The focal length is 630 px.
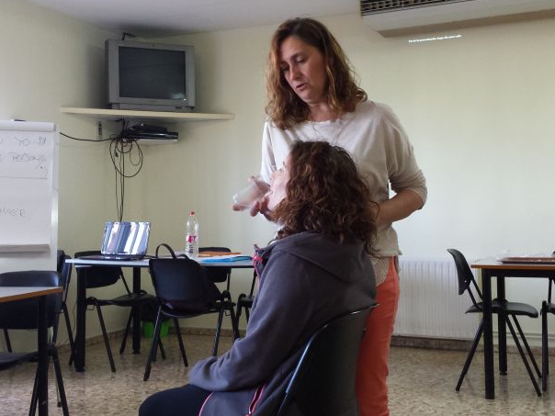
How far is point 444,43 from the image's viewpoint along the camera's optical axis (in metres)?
4.83

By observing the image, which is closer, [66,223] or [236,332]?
[236,332]

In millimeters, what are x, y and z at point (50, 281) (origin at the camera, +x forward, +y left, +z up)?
(3107, 1123, -363)

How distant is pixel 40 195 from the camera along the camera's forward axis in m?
4.06

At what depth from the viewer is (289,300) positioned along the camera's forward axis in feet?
4.17

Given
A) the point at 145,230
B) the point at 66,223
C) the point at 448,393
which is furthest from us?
the point at 66,223

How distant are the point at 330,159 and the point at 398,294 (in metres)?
0.40

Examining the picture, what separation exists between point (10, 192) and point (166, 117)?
166 cm

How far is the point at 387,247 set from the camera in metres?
1.44

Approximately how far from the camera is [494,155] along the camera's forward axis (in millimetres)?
4699

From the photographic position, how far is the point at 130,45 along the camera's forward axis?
5.26m

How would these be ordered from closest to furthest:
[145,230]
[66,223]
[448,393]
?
[448,393] → [145,230] → [66,223]

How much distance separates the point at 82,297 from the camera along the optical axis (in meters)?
4.34

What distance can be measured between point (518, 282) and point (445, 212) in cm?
74

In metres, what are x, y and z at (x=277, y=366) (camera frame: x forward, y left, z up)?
(1.30, 0.00, -0.33)

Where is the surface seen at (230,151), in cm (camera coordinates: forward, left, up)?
(554, 42, 50)

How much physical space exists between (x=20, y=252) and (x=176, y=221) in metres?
1.85

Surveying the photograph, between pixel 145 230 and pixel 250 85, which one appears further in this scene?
pixel 250 85

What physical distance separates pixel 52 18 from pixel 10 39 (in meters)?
0.52

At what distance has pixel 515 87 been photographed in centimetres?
464

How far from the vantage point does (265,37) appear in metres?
5.46

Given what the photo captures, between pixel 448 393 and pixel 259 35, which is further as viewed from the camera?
pixel 259 35

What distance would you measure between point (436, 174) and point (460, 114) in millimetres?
491
